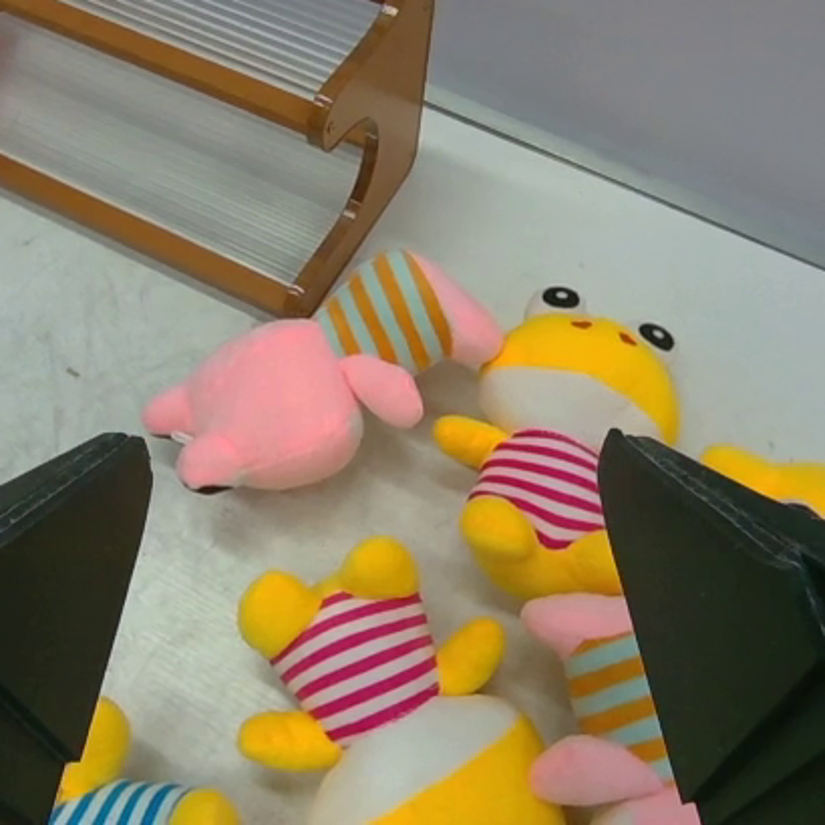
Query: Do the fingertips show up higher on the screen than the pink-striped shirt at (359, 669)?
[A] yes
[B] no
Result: [A] yes
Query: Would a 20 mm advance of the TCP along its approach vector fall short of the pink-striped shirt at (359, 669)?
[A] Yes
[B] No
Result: [A] Yes
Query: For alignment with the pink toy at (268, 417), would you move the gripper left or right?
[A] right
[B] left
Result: [B] left
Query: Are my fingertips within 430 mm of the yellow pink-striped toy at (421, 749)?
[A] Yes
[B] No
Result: [A] Yes
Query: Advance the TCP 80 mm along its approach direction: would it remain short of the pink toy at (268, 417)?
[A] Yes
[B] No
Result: [A] Yes
